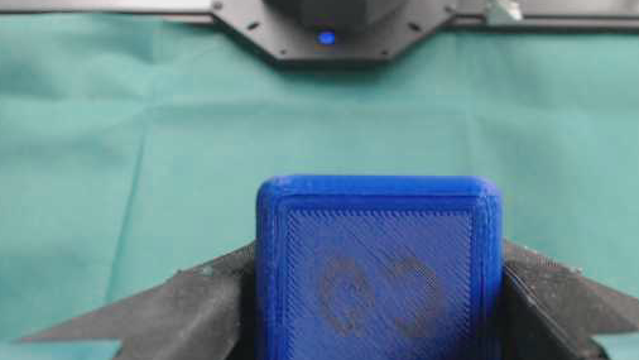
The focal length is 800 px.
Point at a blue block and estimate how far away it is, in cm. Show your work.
Position in the image: (379, 268)
Endpoints: (258, 292), (498, 292)
Size in pixels = 498 - 258 = 240 px
True size ≈ 4.1 cm
Distance from the camera = focal length × true size / size in pixels = 800 × 4.1 / 240 = 13.7 cm
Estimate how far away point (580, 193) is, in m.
0.561
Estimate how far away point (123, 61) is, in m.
0.624
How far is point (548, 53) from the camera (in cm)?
64.3
